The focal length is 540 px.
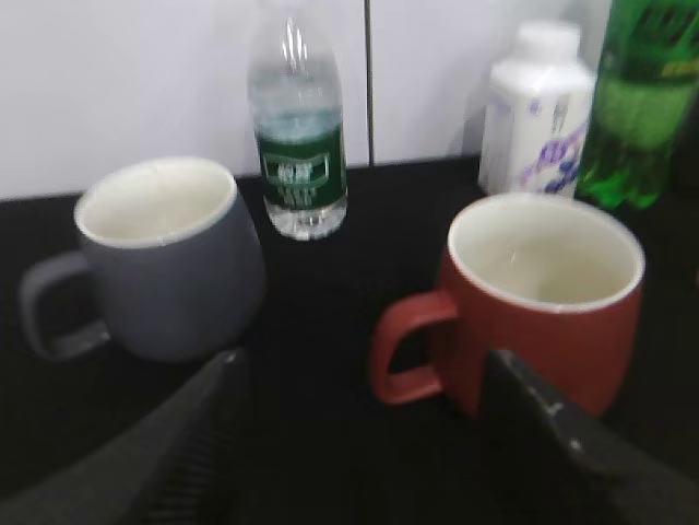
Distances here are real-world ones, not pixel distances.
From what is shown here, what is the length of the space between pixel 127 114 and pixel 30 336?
0.675ft

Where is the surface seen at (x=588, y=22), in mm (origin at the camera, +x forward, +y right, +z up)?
(402, 177, 165)

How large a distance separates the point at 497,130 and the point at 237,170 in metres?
0.205

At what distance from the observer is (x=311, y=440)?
242 millimetres

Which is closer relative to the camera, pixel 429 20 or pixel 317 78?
pixel 317 78

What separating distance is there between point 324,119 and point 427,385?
0.171 meters

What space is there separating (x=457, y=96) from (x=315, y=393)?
0.266 m

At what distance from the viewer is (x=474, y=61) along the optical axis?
1.337 ft

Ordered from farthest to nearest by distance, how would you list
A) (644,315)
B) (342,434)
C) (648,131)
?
(648,131) > (644,315) > (342,434)

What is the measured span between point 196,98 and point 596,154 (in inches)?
11.38

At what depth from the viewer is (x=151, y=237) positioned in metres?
0.294

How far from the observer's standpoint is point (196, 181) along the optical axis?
0.969 feet

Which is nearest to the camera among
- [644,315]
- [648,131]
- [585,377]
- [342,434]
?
[585,377]

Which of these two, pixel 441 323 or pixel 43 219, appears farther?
pixel 43 219

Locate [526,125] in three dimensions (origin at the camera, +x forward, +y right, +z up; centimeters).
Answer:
(34.6, 11.4, 7.6)

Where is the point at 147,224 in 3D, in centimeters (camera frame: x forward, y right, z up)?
(29.2, -10.9, 1.1)

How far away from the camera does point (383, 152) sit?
1.450ft

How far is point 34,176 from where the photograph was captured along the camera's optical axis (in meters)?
0.420

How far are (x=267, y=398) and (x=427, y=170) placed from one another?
0.242m

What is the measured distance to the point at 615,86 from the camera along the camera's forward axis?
0.342m

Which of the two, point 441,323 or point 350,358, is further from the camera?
point 350,358

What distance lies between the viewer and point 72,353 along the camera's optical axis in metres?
0.277

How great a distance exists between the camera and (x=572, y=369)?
20.6cm
